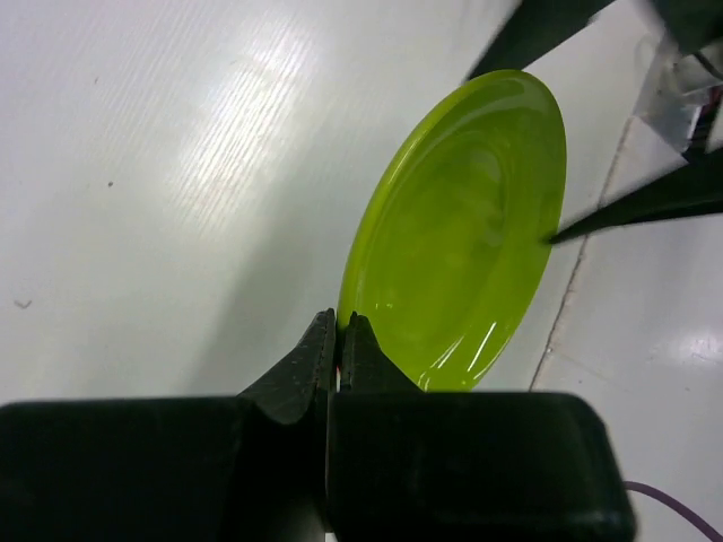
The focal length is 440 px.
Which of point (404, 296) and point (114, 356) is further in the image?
point (114, 356)

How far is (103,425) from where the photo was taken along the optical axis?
0.106 ft

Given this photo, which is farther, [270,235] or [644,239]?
[644,239]

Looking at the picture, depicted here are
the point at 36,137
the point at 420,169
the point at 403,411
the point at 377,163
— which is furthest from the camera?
the point at 377,163

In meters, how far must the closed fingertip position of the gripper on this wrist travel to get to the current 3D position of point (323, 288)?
0.21

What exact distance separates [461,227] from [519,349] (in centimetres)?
28.4

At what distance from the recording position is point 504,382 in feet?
1.42

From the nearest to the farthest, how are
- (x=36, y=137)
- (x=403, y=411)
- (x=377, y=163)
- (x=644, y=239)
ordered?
(x=403, y=411)
(x=36, y=137)
(x=377, y=163)
(x=644, y=239)

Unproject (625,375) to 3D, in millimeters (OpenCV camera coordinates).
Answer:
(293, 117, 495)

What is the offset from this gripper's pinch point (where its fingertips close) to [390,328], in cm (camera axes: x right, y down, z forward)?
(1.7, 0.5, 3.3)

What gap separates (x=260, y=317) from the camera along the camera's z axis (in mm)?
342

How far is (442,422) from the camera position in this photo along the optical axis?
0.106ft

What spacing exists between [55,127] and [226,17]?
0.14 metres

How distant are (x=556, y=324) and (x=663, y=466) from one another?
247 millimetres

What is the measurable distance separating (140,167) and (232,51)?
0.11 metres

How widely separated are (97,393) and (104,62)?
226 millimetres

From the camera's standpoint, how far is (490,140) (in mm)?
183

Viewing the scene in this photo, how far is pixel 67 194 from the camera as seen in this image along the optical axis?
29.1 cm

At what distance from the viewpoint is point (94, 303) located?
0.30m

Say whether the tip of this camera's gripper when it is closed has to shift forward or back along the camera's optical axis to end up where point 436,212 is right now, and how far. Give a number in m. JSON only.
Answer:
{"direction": "forward", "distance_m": 0.034}

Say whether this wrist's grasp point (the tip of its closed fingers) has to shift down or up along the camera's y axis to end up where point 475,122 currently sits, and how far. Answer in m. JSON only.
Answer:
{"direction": "up", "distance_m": 0.075}

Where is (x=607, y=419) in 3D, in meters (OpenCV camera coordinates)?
(0.267, 0.163, 0.484)

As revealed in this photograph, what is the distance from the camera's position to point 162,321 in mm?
315

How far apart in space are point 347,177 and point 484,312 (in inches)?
7.53

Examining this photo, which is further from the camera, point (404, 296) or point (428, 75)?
point (428, 75)

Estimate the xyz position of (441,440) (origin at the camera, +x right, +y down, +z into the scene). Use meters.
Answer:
(0.005, 0.012, 0.031)

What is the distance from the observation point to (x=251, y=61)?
335mm
